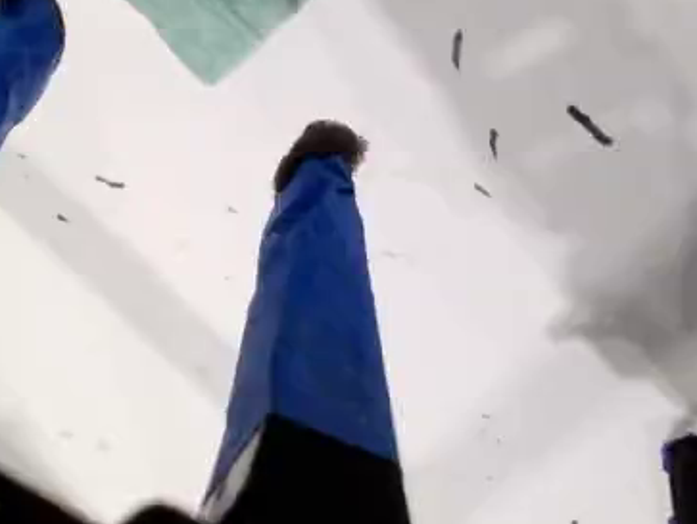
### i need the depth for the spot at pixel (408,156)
10.5 inches.

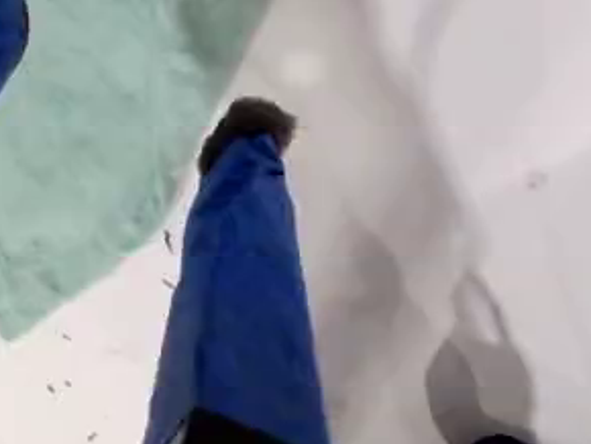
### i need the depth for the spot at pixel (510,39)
11.1 inches.

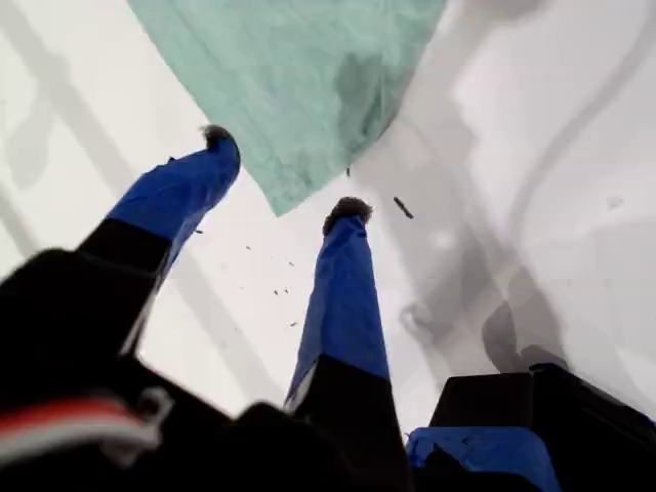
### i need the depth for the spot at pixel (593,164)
9.2 inches.

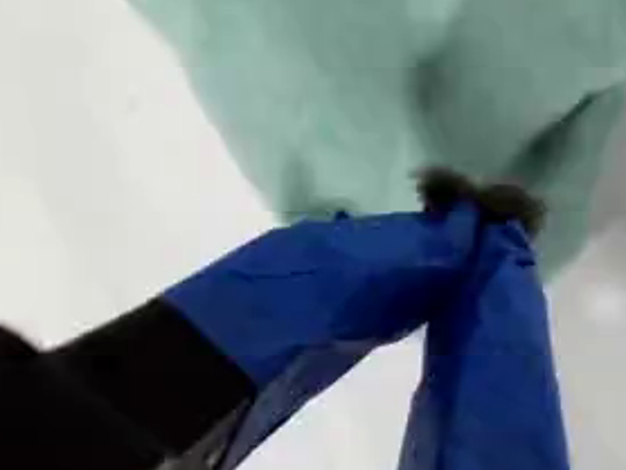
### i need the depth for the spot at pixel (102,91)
14.0 inches.

